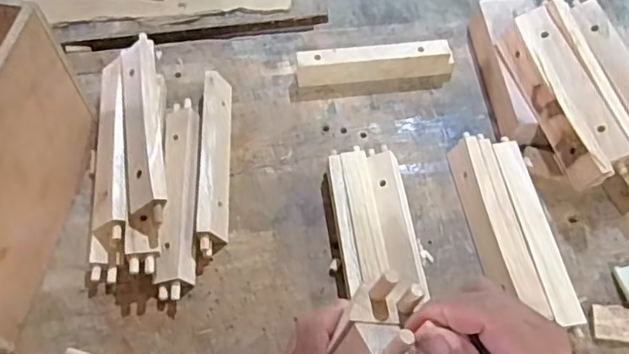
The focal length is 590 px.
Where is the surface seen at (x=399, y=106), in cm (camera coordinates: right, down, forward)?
(12.5, -10.3, 86.8)

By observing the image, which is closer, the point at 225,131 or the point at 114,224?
the point at 114,224

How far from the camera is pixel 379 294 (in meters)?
0.344

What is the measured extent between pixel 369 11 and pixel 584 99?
53.00 inches

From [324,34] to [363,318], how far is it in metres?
0.664

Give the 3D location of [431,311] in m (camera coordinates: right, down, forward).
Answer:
(0.063, 0.073, 0.319)

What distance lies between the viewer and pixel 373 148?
81.9cm

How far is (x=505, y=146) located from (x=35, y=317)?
24.71 inches

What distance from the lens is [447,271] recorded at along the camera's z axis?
742 millimetres

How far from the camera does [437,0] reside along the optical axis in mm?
2034

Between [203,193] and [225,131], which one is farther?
[225,131]

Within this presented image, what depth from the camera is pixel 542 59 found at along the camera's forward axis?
2.584 feet

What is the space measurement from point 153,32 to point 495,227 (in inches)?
22.90

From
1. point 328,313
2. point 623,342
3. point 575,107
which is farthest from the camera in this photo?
point 575,107

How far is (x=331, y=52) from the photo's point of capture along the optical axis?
849mm

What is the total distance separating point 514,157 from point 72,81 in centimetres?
56.8

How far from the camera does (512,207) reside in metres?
0.746

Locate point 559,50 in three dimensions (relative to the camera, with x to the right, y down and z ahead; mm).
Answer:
(333, -172, 801)

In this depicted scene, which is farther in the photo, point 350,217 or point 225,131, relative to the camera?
point 225,131

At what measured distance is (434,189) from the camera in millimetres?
798

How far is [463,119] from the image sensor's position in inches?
33.58

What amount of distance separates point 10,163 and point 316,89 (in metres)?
0.426

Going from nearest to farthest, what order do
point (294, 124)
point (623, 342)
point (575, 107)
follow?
point (623, 342) < point (575, 107) < point (294, 124)
